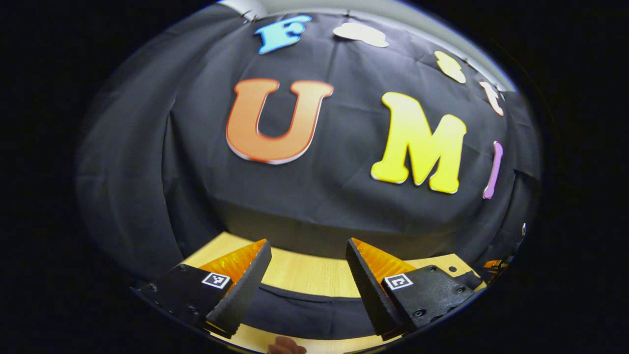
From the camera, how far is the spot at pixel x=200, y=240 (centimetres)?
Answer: 48.4 centimetres
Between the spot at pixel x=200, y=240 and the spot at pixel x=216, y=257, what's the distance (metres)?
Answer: 0.223 metres
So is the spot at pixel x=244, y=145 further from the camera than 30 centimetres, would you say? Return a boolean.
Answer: true
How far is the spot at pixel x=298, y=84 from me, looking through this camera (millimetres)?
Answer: 388 millimetres
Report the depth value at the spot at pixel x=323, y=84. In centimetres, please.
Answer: 38.9 centimetres
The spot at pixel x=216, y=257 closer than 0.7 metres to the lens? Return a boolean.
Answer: true
